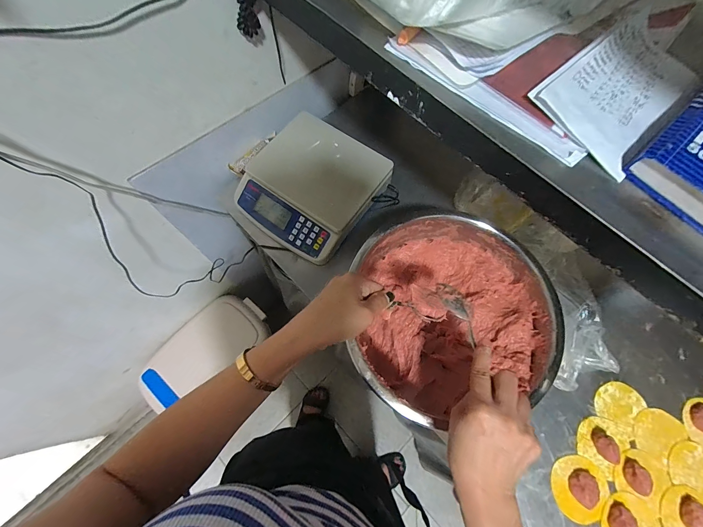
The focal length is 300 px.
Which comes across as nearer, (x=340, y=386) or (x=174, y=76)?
(x=174, y=76)

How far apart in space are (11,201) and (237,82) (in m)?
0.35

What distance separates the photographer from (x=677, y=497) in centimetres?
43.0

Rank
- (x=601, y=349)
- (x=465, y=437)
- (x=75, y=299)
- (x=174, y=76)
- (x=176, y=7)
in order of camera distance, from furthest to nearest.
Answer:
(x=75, y=299) → (x=601, y=349) → (x=174, y=76) → (x=176, y=7) → (x=465, y=437)

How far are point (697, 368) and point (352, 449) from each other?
3.311 feet

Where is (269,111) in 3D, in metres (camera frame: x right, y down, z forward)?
(-0.154, -0.285, 0.562)

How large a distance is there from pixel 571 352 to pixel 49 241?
82.3 cm

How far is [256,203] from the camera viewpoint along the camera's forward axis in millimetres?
542

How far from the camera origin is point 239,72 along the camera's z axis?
473 millimetres

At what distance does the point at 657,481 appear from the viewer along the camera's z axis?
17.22 inches

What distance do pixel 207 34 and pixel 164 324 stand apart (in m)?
0.70

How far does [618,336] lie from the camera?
511 millimetres

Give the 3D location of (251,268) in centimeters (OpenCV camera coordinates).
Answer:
(-29.8, 1.6, 88.9)

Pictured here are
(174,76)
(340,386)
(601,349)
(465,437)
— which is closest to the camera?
(465,437)

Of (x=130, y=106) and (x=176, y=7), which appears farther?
(x=130, y=106)

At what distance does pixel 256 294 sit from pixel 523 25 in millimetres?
839

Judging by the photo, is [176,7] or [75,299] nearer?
[176,7]

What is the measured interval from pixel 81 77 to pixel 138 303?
503 millimetres

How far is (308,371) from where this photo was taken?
1.19 metres

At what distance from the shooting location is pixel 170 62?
399 millimetres

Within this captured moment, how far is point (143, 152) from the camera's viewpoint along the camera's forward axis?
1.544 ft

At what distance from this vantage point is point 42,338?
0.58 m

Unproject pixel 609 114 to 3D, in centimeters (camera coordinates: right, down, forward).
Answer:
(23.5, -13.6, 27.3)
